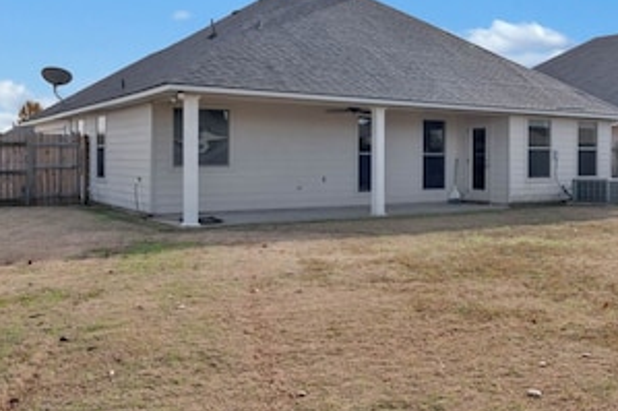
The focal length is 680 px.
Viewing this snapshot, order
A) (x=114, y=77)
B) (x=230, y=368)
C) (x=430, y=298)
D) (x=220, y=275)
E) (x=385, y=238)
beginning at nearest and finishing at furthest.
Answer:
(x=230, y=368)
(x=430, y=298)
(x=220, y=275)
(x=385, y=238)
(x=114, y=77)

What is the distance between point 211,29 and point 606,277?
12.3 m

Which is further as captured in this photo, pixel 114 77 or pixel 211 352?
pixel 114 77

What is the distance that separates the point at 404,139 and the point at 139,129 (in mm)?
6200

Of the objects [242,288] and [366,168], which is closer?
[242,288]

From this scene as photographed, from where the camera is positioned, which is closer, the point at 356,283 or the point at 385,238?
the point at 356,283

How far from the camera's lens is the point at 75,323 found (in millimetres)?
6033

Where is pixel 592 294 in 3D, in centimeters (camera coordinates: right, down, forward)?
(285, 90, 665)

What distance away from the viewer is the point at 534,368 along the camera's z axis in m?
4.46

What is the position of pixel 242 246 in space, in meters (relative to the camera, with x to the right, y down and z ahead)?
(-0.94, 0.59, 10.36)

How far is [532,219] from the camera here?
1359cm

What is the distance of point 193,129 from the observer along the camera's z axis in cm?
1247

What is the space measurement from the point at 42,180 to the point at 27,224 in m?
4.76

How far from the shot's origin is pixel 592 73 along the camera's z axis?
1030 inches

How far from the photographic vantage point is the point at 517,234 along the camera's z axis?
11319 millimetres

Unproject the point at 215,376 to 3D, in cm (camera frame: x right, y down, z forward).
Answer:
(-57, 108, 455)

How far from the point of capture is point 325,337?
538 cm

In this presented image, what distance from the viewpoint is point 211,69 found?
1302 cm

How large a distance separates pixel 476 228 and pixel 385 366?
8.12 meters

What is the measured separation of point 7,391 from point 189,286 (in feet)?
10.0

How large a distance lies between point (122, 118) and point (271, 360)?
40.2 ft

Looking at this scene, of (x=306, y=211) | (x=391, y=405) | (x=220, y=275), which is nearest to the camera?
(x=391, y=405)

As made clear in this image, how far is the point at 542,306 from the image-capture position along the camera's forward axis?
20.3ft
